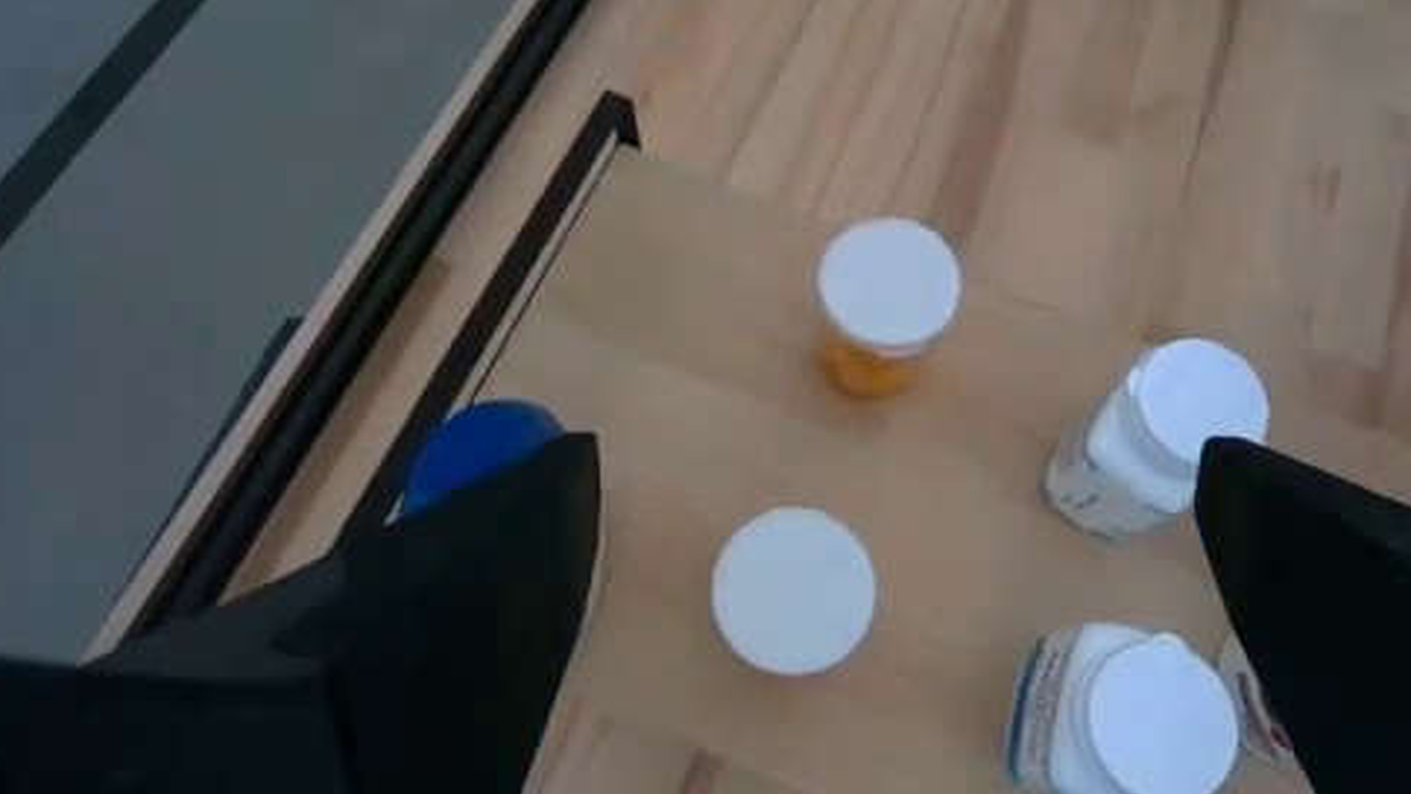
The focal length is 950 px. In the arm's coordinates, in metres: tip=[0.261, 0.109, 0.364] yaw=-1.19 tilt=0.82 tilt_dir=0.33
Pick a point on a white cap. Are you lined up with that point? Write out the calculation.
White cap: at (797, 578)
Going straight down, the gripper lands at: (832, 696)
Error right in the picture ≈ -0.013 m
Error up in the picture ≈ 0.024 m
Picture right, in the arm's axes = (cos(yaw), sin(yaw)) = (cos(-1.19), sin(-1.19)) = (0.372, -0.928)
Picture up, in the arm's axes = (-sin(yaw), cos(yaw)) = (0.928, 0.372)
Move = error right · picture right + error up · picture up = -0.013 · (0.372, -0.928) + 0.024 · (0.928, 0.372) = (0.017, 0.021) m
Goal = tip + move = (0.261, 0.109) + (0.017, 0.021) = (0.278, 0.130) m
Length of the move = √(0.017² + 0.021²) = 0.027 m
Lined up (within 0.02 m)? 0.027 ≥ 0.02, so no
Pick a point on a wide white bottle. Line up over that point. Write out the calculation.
Wide white bottle: at (1187, 399)
Going straight down, the gripper lands at: (832, 696)
Error right in the picture ≈ 0.102 m
Error up in the picture ≈ 0.074 m
Picture right, in the arm's axes = (cos(yaw), sin(yaw)) = (cos(-1.19), sin(-1.19)) = (0.372, -0.928)
Picture up, in the arm's axes = (-sin(yaw), cos(yaw)) = (0.928, 0.372)
Move = error right · picture right + error up · picture up = 0.102 · (0.372, -0.928) + 0.074 · (0.928, 0.372) = (0.107, -0.067) m
Goal = tip + move = (0.261, 0.109) + (0.107, -0.067) = (0.368, 0.042) m
Length of the move = √(0.107² + (-0.067)²) = 0.126 m
Lined up before the move (within 0.02 m)? 0.126 ≥ 0.02, so no
